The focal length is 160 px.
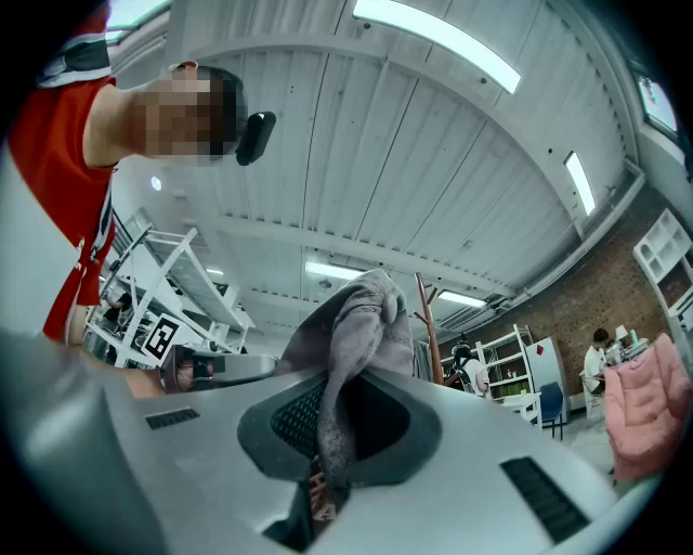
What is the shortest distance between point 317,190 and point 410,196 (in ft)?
3.312

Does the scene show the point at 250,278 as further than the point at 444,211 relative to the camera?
Yes

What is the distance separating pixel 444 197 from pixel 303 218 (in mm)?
1666

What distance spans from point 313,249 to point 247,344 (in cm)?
428.9

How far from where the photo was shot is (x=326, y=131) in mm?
1157

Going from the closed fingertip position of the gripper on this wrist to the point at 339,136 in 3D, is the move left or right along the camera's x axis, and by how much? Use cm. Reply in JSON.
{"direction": "left", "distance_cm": 6.5}

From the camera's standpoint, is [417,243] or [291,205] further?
[417,243]

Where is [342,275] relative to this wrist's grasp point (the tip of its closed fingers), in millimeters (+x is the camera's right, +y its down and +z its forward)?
(-58, -71, 2049)

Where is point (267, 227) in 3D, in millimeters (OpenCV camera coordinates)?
(-1024, -645, 1939)

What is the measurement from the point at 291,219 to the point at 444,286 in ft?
9.304

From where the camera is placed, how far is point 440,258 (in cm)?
229.4

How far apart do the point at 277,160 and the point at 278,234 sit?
0.862m

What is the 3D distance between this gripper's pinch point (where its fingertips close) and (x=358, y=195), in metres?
1.818

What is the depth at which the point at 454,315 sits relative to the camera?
3623mm

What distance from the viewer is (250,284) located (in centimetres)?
317.4

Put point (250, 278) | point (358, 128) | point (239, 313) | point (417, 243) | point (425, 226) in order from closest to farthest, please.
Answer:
point (358, 128) → point (425, 226) → point (417, 243) → point (250, 278) → point (239, 313)

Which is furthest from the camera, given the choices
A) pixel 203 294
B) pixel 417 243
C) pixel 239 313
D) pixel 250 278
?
pixel 239 313

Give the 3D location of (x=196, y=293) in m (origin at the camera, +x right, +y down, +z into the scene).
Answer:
(-1.736, 0.184, 1.484)

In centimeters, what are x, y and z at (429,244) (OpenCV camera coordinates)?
(113.1, -45.4, 210.8)

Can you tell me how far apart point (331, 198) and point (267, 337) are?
15.792ft

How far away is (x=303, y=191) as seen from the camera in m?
1.636

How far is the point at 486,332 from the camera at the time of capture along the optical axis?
3.371 metres

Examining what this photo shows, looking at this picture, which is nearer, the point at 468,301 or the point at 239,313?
the point at 468,301

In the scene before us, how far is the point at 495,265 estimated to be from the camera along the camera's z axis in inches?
89.14

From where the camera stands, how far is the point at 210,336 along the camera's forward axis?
4.798ft

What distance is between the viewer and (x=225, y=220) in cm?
183.6

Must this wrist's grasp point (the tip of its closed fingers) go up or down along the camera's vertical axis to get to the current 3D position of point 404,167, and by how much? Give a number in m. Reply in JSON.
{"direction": "up", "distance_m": 1.122}
